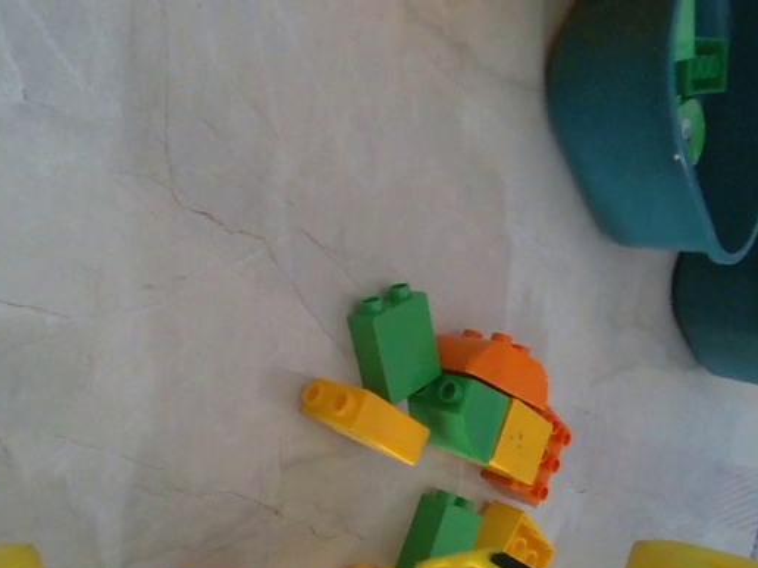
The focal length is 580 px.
Does the green lego at 390,326 measure under 2 centimeters across? Answer in JSON. Answer: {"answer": false}
Is the smaller yellow brick at 354,411 wider than 4 centimeters in width? Answer in JSON. Answer: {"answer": false}
How must the green lego at 390,326 translate in the camera frame (left/right, up/down, forward/back) to arrive where the smaller yellow brick at 354,411 is? Measure in cm. Use signs: + is right and up and forward. Answer in JSON. Answer: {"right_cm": -1.5, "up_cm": -3.1, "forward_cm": -2.5}
